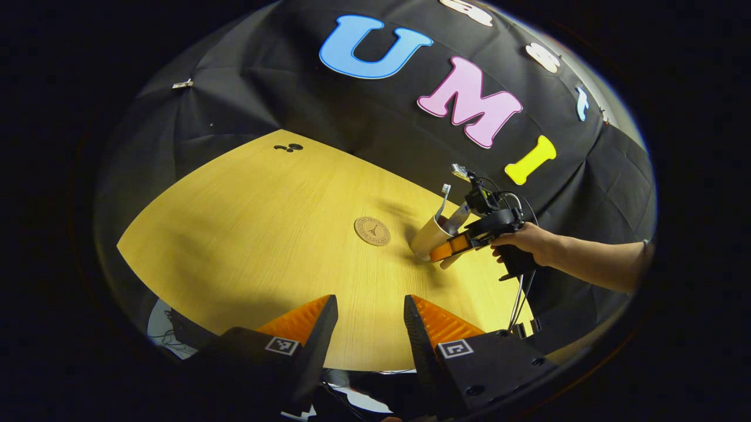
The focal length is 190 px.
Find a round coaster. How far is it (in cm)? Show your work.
Pixel: (371, 230)
Edges: (354, 222), (389, 240)
Span in pixels = √((389 - 354)² + (240 - 222)²) = 39 px
Real span ≈ 9.2 cm
Distance = focal length × real span / span in pixels = 190 × 9.2 / 39 = 44.8 cm
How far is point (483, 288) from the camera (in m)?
0.437
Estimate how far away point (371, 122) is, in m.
0.589
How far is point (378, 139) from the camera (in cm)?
64.4
